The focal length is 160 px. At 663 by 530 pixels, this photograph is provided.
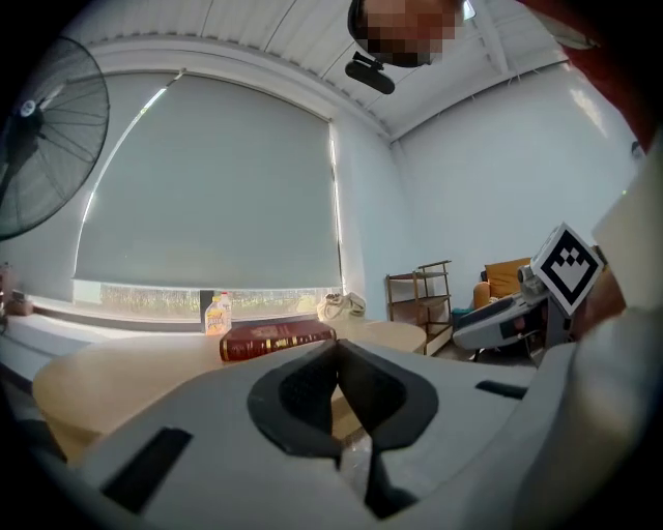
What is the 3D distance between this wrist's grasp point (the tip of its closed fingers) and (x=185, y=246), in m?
0.91

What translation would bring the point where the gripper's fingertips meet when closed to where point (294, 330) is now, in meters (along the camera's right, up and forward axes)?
(-0.105, -0.120, 0.269)

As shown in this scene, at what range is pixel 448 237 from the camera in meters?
1.46

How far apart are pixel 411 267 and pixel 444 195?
0.93 meters

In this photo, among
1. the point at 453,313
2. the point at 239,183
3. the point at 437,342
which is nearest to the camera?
the point at 239,183

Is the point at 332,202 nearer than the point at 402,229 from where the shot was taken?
Yes

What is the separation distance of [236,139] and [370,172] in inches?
46.97

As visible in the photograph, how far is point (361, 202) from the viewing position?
1.21 m

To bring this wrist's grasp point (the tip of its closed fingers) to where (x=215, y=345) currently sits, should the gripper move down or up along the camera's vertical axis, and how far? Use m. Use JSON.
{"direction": "down", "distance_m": 0.184}

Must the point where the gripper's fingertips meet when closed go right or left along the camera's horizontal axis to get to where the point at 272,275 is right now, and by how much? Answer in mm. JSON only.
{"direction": "left", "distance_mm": 356}

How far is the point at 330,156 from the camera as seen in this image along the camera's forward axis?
1.39 m

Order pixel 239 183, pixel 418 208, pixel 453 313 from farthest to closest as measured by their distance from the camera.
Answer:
pixel 418 208
pixel 453 313
pixel 239 183

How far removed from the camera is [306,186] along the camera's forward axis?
1.14m

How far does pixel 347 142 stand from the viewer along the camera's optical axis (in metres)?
1.28

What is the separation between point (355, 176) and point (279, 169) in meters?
0.63

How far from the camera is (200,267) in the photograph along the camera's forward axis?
0.65 meters

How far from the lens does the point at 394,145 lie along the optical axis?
6.309 ft

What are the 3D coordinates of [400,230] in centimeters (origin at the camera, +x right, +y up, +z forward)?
(70.3, 34.5, 153.2)

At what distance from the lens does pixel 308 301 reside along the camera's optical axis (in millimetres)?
1137

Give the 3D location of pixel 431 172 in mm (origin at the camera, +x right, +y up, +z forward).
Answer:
(1215, 1123, 1581)

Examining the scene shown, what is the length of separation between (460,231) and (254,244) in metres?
1.87

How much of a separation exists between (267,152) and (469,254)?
2.02 m

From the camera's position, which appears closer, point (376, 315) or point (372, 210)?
point (376, 315)

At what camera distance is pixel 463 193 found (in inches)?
51.83

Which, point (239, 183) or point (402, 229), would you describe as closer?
point (239, 183)

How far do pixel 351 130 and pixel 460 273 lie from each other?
74.39 inches

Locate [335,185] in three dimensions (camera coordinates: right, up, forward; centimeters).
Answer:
(2.5, 71.0, 134.4)
